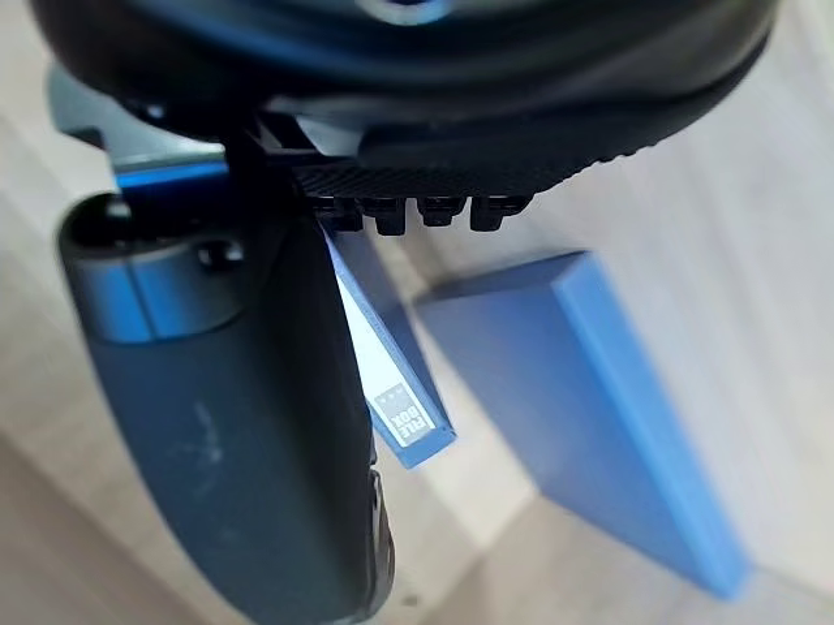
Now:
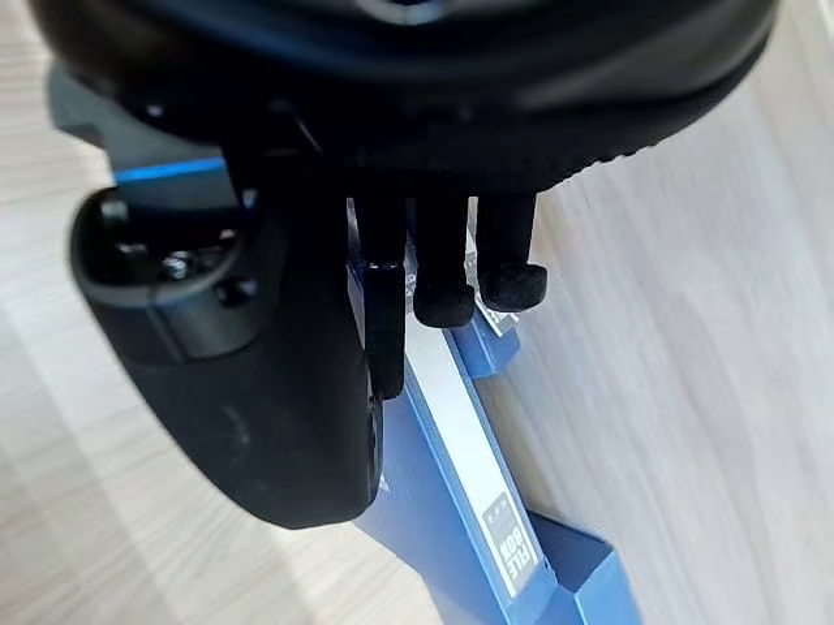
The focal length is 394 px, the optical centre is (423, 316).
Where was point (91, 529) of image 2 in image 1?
hidden
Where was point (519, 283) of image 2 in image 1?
moved
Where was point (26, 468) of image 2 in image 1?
hidden
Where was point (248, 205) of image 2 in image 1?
on the gripper
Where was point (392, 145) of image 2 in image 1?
on the gripper
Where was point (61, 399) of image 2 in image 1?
hidden
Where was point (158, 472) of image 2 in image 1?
hidden
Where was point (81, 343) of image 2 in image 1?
hidden
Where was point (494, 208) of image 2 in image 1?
on the gripper
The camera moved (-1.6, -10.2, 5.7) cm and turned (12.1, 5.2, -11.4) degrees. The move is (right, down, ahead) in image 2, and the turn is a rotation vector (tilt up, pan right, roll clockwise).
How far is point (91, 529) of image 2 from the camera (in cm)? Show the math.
Same point in image 1: hidden, so can't triangulate
Depth by eye ~ 28.4 cm
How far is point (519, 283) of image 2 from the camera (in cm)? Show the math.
Same point in image 1: it moved, so can't triangulate
Depth by eye ~ 11.2 cm
